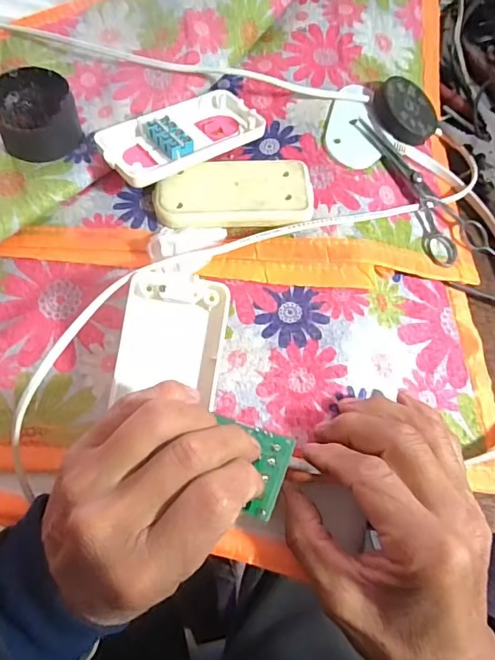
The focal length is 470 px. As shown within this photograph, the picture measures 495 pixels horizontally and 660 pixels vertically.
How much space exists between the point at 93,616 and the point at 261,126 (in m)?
0.343

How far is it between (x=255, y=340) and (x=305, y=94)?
0.728 feet

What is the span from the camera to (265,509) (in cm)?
23.5

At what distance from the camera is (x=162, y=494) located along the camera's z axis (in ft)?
0.667

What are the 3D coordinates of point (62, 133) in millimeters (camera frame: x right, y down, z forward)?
(-137, -145, 341)

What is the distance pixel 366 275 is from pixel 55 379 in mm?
222

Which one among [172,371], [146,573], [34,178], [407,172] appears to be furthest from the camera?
[407,172]

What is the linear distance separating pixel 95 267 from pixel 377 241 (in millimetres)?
206

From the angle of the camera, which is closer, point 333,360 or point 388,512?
point 388,512

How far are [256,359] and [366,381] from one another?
0.235 ft

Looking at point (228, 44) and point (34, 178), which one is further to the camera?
point (228, 44)

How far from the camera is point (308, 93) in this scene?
0.394m

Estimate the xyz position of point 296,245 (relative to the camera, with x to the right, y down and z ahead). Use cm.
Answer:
(3.6, -6.2, 34.5)

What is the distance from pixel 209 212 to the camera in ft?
1.107

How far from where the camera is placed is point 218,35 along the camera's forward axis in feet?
1.277

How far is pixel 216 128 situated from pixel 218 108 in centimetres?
2.7

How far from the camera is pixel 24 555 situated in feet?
0.777

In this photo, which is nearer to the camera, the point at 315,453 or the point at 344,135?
the point at 315,453

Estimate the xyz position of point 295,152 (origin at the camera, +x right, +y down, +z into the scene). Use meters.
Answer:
(0.038, -0.142, 0.375)

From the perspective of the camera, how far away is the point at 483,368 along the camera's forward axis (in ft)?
1.099

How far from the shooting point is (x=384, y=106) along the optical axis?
1.247ft

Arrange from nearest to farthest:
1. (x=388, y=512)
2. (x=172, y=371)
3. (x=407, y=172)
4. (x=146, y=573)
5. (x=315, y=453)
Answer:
(x=146, y=573), (x=388, y=512), (x=315, y=453), (x=172, y=371), (x=407, y=172)

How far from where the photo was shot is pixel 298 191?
0.346m
